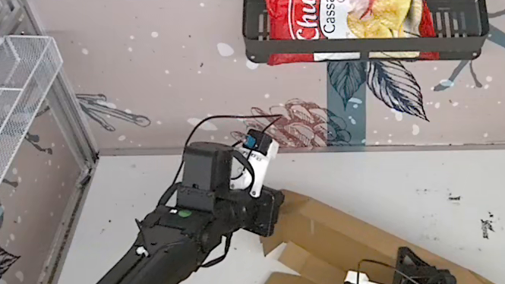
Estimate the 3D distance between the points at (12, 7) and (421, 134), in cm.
83.9
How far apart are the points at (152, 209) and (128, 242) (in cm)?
46.1
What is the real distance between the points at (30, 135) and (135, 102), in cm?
22.1
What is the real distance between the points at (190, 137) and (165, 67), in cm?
49.8
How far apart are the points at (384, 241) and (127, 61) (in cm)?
63.8
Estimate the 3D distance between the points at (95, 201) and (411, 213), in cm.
67.0
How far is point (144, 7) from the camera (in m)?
1.016
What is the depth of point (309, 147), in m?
1.269
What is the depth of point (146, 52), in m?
1.087
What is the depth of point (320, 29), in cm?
89.2
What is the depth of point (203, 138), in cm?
124.9
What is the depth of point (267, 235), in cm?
80.0
